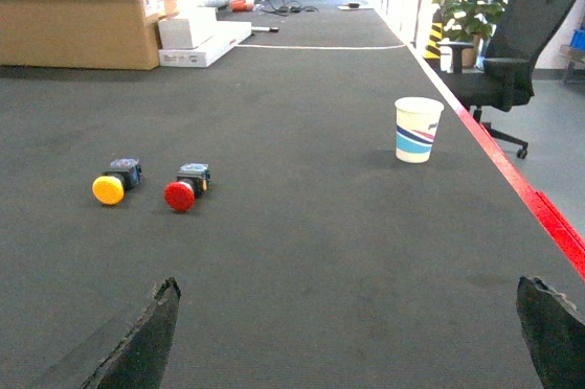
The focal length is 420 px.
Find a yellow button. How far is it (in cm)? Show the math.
Location: (109, 189)
Opposite edges: (92, 190), (124, 190)
Apparent span = 124 - 92 = 32 px
True span: about 4.0 cm
Distance from the camera = focal length * true span / apparent span = 420 * 4.0 / 32 = 52.5 cm
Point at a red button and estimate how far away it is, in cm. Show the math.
Location: (181, 195)
Opposite edges: (164, 197), (195, 197)
Apparent span = 195 - 164 = 31 px
True span: about 3.8 cm
Distance from the camera = focal length * true span / apparent span = 420 * 3.8 / 31 = 51.5 cm
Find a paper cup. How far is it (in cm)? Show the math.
Location: (418, 130)
Opposite edges: (419, 97), (419, 163)
Apparent span = 163 - 97 = 66 px
True span: about 10.6 cm
Distance from the camera = focal length * true span / apparent span = 420 * 10.6 / 66 = 67.5 cm
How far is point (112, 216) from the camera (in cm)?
53.5
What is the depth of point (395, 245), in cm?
49.2
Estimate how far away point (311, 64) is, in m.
1.244
